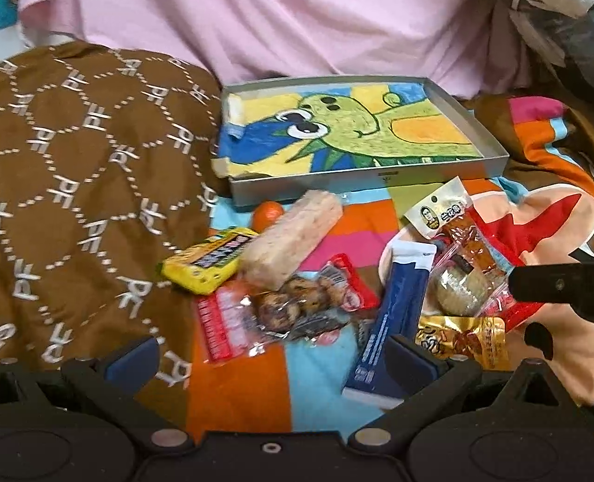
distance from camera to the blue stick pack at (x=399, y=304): 282 mm
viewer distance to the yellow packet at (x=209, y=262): 282 mm
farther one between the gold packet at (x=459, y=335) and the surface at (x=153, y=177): the surface at (x=153, y=177)
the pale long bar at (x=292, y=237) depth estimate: 290 mm
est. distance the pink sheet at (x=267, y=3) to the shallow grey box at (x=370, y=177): 344 mm
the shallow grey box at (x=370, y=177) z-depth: 367 mm
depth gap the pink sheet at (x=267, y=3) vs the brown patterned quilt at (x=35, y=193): 200 mm
